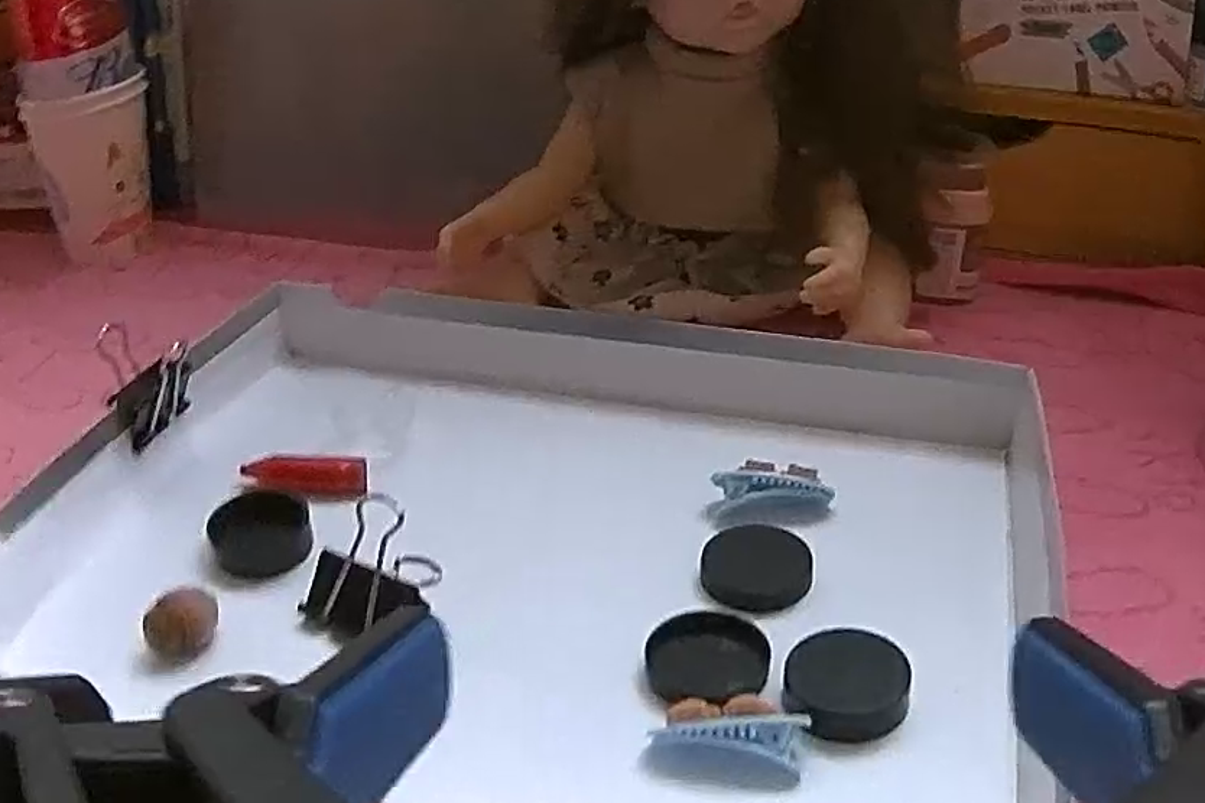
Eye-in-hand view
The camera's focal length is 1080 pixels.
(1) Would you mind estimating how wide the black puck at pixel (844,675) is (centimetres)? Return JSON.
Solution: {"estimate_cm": 3.2}
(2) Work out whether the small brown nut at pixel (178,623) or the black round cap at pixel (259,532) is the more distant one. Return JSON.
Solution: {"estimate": "black round cap"}
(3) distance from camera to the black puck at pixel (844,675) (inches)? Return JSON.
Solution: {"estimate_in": 10.6}
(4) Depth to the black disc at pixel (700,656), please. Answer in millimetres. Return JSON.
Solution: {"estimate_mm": 282}
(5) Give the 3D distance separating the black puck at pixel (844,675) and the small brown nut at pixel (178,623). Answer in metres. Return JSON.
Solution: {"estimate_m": 0.183}
